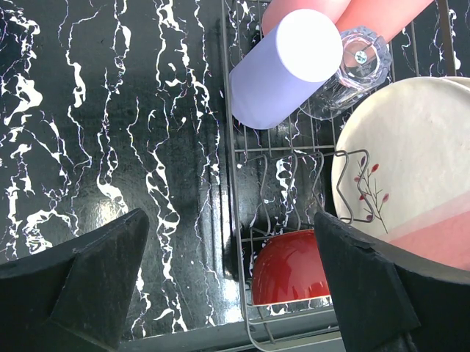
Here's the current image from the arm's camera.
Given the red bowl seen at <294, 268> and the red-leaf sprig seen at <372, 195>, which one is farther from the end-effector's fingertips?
red-leaf sprig

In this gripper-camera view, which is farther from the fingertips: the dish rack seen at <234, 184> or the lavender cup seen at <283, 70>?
dish rack

